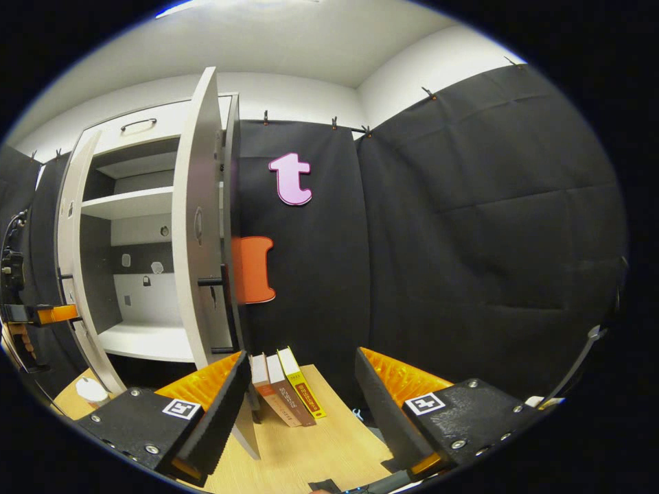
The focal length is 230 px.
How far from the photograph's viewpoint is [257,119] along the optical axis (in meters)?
0.392

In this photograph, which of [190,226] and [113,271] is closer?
[190,226]

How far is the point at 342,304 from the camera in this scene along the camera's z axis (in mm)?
437

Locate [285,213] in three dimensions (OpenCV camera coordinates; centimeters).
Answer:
(-8.1, -7.3, 40.3)

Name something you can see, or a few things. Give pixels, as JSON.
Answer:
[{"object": "wooden table", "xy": [297, 453]}]

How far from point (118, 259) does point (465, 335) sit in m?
0.559

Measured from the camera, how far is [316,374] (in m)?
0.346

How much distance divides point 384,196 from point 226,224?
35.0 centimetres

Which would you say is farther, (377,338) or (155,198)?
(377,338)

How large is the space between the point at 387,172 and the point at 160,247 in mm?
448

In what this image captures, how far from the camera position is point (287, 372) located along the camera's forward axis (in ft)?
0.658

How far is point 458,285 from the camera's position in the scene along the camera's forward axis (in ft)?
0.967

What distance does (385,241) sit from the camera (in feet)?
1.451

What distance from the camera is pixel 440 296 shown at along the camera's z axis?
32.4 centimetres

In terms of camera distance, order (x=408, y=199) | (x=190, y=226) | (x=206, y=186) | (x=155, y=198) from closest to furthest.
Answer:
(x=190, y=226) → (x=206, y=186) → (x=155, y=198) → (x=408, y=199)

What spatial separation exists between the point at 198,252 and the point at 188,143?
0.061m

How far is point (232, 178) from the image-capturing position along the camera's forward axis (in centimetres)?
19.0

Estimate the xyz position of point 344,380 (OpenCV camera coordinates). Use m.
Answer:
(0.049, 0.357, 0.434)
